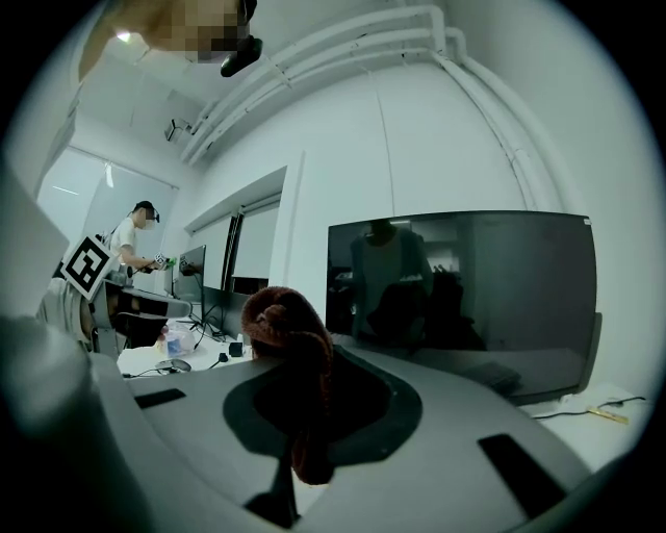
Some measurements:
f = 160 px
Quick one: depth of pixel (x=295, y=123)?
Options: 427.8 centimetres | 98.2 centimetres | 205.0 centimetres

98.2 centimetres

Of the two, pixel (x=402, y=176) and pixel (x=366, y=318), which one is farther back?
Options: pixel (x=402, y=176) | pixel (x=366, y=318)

pixel (x=402, y=176)

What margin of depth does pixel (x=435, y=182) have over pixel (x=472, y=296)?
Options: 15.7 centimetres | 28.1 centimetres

28.1 centimetres

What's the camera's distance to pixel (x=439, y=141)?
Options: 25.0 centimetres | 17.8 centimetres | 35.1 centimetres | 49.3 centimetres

49.3 centimetres

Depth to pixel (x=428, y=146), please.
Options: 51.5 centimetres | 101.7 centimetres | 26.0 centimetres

51.5 centimetres

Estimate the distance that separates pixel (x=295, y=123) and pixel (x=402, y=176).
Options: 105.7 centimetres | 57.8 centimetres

105.7 centimetres

